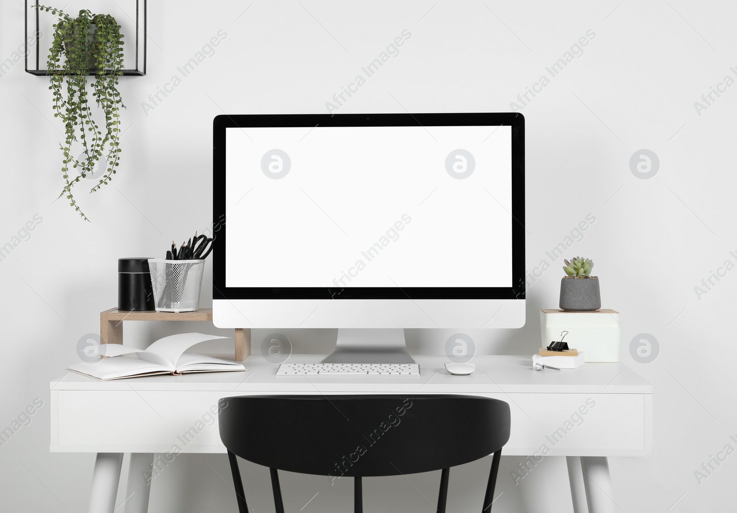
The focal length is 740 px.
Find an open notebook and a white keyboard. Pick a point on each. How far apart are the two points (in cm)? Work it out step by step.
Open notebook: pixel (156, 359), depth ~ 145.9 cm
White keyboard: pixel (348, 369), depth ~ 145.6 cm
Difference across the image ~ 37.9 cm
Depth difference = 145.9 - 145.6 = 0.3 cm
Total distance = sqrt(difference across the image**2 + depth difference**2) = sqrt(37.9**2 + 0.3**2) = 37.9 cm
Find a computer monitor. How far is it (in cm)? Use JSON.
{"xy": [369, 224], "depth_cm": 154.3}
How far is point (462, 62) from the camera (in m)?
1.80
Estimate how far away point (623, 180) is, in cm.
178.6
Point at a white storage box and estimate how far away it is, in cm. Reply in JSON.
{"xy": [584, 332], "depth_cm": 156.3}
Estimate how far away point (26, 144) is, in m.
1.82
